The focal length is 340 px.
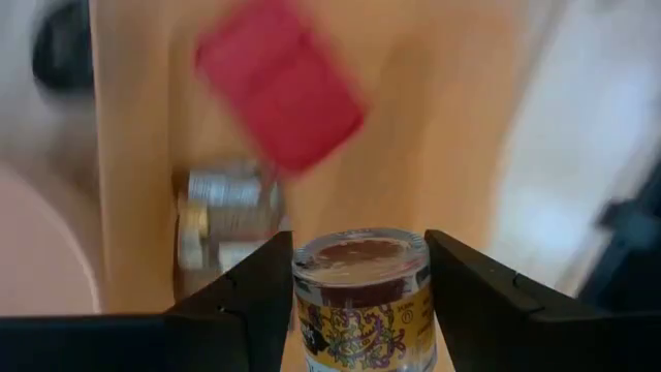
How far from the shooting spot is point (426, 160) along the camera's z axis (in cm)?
23.8

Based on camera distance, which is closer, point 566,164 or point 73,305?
point 73,305

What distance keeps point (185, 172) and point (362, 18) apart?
0.15m

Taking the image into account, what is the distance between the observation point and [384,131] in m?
0.23

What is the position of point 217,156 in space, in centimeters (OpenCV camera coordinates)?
(-7.2, -2.0, 20.9)

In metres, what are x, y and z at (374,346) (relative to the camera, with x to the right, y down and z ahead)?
(0.010, 0.038, 0.080)

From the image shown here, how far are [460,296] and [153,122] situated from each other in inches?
7.74

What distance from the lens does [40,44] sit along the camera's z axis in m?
0.17

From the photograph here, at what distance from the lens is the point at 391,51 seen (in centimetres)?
22.0

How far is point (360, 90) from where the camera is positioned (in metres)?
0.22

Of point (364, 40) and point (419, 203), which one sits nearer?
point (364, 40)

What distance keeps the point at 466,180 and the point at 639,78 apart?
162 mm

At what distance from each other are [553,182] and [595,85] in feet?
0.26

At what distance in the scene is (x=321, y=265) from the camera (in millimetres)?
89

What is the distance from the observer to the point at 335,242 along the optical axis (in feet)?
0.34

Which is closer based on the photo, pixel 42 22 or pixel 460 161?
pixel 42 22

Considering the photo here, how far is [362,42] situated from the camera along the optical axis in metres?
0.21

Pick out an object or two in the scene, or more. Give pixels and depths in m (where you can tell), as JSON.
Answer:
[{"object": "red tin", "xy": [279, 84]}, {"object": "small glass jar", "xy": [360, 295]}, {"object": "silvery packet", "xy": [229, 211], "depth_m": 0.208}]
